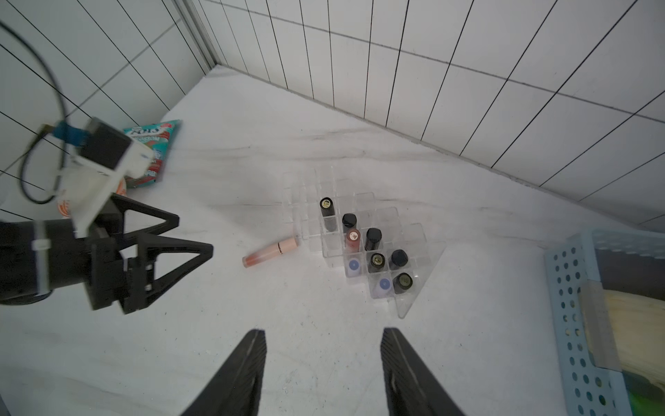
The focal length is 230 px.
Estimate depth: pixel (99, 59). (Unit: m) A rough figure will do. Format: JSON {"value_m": 0.48}
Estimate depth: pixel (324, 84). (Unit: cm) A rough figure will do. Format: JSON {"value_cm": 51}
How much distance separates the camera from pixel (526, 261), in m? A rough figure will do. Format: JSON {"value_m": 0.34}
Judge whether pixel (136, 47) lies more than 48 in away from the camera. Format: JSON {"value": false}
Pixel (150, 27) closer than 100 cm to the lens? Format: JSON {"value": true}
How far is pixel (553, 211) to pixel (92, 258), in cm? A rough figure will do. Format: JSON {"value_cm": 58}
